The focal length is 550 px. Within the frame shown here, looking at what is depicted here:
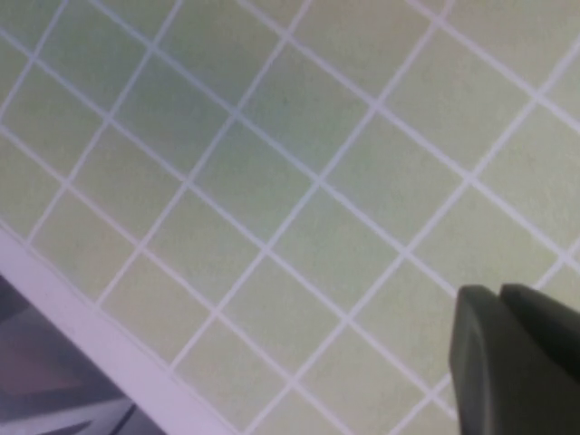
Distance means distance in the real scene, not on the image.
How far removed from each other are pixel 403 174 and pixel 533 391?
17.5 centimetres

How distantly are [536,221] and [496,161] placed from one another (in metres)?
0.030

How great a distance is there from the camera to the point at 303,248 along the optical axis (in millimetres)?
260

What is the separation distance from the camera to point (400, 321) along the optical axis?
25.3cm

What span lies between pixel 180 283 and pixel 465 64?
0.545ft

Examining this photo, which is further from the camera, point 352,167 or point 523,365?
point 352,167

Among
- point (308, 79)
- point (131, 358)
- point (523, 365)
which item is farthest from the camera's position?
point (131, 358)

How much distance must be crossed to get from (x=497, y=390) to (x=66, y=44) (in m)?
0.265

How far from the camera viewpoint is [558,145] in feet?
0.755

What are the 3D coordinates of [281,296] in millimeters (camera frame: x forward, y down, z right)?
(265, 33, -3)

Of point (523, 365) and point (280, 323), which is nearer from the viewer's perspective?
point (523, 365)

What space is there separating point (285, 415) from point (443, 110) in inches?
6.39

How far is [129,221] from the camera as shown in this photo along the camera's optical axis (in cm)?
27.7

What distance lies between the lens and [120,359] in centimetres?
28.8

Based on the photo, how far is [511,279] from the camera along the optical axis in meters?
0.240

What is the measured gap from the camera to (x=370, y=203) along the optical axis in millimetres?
250

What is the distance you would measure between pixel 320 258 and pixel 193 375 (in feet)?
0.296

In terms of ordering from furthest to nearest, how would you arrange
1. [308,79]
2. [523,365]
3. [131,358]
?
[131,358] > [308,79] > [523,365]

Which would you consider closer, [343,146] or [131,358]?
[343,146]

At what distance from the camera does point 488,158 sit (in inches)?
9.33

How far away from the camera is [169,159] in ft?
0.885

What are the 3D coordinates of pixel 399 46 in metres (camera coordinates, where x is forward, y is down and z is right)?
(0.240, -0.079, 0.048)

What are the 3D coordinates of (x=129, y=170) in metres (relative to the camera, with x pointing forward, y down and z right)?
(0.274, -0.029, -0.079)
